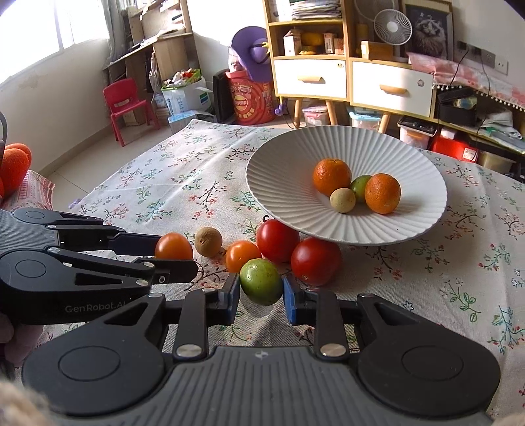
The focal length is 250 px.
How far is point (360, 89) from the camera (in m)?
0.876
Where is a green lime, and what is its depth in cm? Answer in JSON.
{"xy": [358, 185], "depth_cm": 22.3}
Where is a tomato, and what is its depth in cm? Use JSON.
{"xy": [316, 259], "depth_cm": 16.6}
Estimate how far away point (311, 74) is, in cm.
94.6
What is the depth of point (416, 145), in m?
0.906
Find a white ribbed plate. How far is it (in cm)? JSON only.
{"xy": [279, 170], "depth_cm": 25.7}
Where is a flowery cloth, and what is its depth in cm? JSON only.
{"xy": [460, 275], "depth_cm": 15.2}
